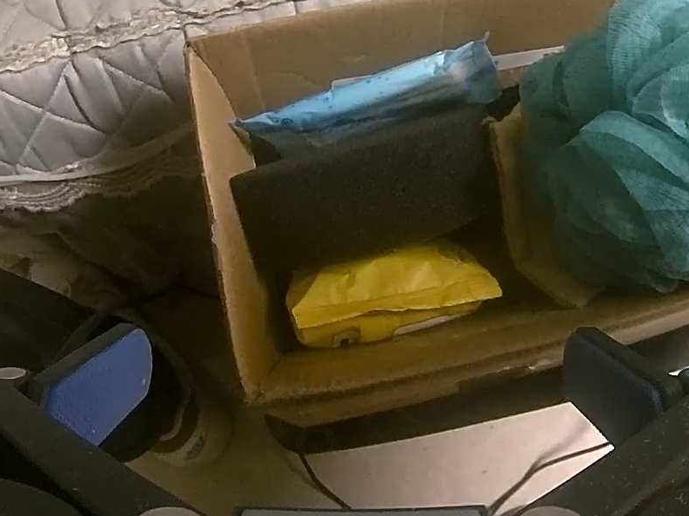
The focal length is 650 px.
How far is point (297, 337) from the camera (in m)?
0.262
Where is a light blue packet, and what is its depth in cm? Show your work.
Position in the image: (372, 100)
Edges: (254, 141), (497, 67)
Size in pixels = √((497 - 254)² + (141 - 67)²) = 254 px
Real size ≈ 11.8 cm
Depth = focal length × real size / size in pixels = 650 × 11.8 / 254 = 30.2 cm
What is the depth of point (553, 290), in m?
0.250
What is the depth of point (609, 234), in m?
0.216
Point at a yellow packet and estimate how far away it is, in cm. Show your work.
Position in the image: (389, 290)
Edges: (290, 318), (489, 271)
Size in pixels = √((489 - 290)² + (318 - 271)²) = 204 px
Real size ≈ 8.2 cm
Depth = focal length × real size / size in pixels = 650 × 8.2 / 204 = 26.1 cm
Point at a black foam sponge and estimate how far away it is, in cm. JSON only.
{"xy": [364, 187], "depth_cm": 25.2}
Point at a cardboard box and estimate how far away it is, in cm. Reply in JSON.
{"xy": [212, 161], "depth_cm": 25.2}
